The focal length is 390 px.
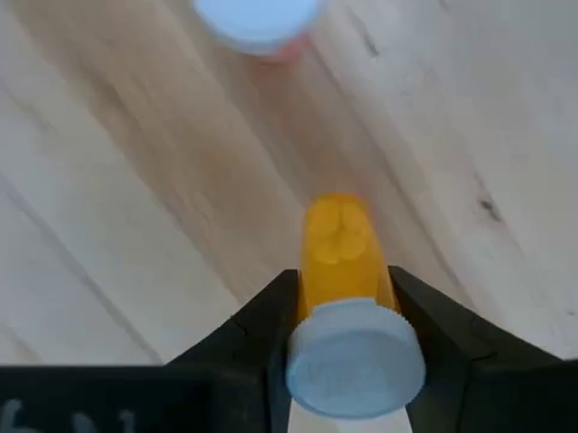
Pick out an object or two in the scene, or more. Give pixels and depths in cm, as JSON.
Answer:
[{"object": "white cap", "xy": [352, 353], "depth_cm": 7.1}]

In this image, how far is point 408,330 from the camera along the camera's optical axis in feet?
0.24

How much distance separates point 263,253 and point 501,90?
113 mm

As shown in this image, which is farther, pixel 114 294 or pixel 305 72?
pixel 114 294

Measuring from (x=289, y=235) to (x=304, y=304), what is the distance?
0.252 feet

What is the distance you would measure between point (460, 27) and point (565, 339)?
0.477 feet

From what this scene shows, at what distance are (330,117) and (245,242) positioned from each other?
61 millimetres

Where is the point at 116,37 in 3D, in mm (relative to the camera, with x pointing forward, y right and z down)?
(145, -63, -65)

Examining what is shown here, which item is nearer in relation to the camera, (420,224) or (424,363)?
(424,363)

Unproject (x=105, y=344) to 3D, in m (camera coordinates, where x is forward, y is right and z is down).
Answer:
(0.180, -0.083, 0.058)

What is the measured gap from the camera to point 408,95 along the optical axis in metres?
0.15

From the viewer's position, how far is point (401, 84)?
0.15 meters

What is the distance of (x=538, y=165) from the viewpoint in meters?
0.15

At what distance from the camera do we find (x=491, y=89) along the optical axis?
0.15 metres

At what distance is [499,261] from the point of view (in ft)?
0.55

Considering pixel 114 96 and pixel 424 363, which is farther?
pixel 114 96

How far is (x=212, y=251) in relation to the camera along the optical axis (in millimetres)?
167

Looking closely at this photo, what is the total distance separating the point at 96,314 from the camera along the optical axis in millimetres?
176
